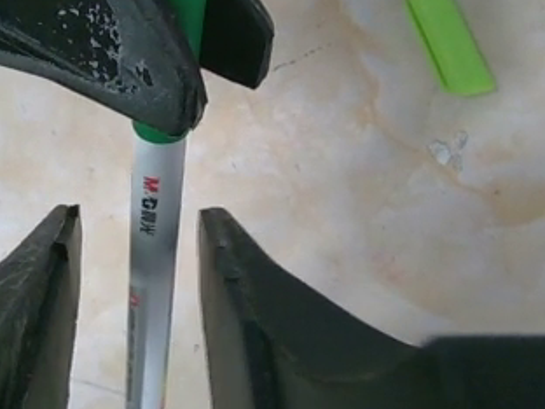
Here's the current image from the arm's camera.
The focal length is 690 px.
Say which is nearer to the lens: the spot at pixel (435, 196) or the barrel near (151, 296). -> Going with the barrel near (151, 296).
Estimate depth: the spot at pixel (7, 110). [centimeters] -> Maybe 26.7 centimeters.
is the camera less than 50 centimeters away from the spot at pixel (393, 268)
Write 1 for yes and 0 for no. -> 1
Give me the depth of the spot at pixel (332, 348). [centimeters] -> Roughly 7.9 centimeters.
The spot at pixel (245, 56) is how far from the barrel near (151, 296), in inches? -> ~2.1 inches
